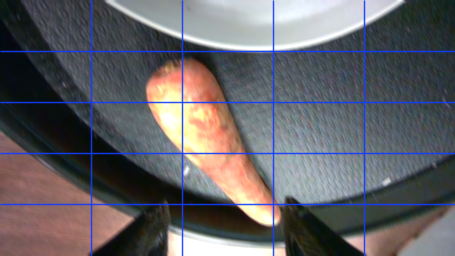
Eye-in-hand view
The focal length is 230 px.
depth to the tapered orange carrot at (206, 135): 9.6 cm
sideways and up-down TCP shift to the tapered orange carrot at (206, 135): left 0.8 cm / up 2.8 cm
